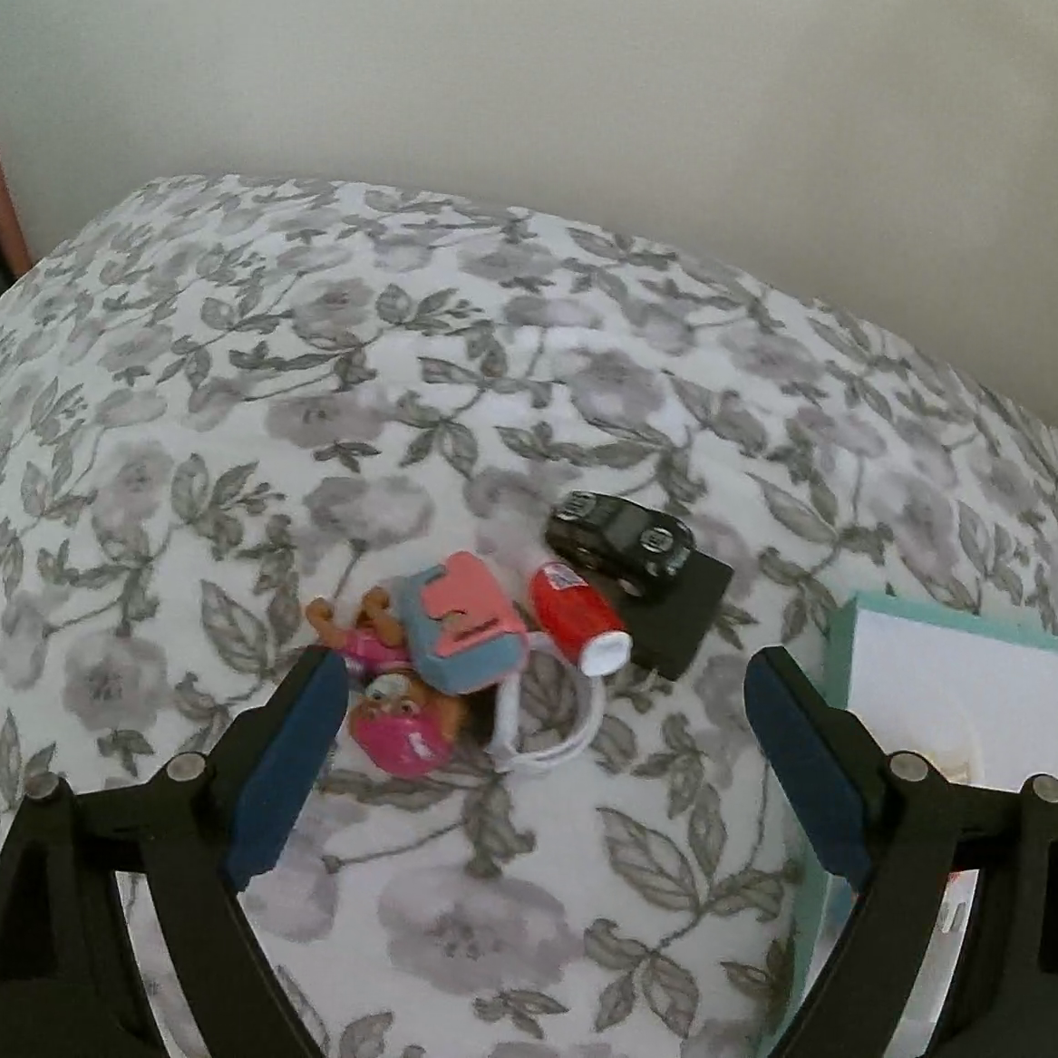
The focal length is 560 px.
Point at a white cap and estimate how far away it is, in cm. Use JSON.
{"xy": [602, 655], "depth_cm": 20.0}
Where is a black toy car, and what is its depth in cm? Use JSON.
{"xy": [623, 539], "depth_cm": 22.7}
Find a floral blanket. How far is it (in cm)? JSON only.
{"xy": [245, 401], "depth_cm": 31.2}
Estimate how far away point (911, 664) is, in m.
0.237
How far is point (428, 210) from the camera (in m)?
0.455
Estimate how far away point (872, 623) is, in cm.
24.0
